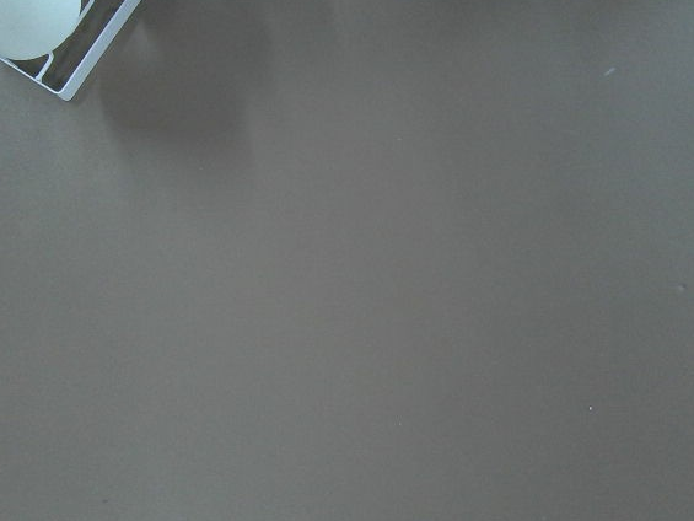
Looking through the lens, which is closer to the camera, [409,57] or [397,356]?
[397,356]

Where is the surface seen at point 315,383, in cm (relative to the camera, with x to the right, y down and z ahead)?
(-2.3, 8.9, 41.1)

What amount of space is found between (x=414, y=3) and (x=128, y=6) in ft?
0.746

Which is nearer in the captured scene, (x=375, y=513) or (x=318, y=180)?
(x=375, y=513)

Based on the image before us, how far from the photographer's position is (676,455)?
39.1 centimetres

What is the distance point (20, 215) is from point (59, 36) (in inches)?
5.79

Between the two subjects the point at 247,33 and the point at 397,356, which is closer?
the point at 397,356

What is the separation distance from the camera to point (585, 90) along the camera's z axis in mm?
429

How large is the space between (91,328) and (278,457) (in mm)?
170

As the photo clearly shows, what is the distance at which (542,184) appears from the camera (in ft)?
1.383

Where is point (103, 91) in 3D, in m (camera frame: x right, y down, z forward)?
(-0.194, -0.135, 0.452)

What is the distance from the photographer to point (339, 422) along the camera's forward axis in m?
0.407

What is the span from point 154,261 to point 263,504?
0.639 ft

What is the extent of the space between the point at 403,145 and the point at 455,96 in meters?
0.054

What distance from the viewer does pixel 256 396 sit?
0.412 meters

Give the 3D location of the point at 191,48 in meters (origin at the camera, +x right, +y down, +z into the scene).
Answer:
(-0.124, -0.169, 0.453)

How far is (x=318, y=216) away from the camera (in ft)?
1.405

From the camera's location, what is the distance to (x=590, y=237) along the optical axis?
414mm

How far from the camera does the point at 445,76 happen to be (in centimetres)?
43.7

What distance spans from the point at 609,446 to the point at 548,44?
295 mm

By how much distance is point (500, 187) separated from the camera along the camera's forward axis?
1.388ft
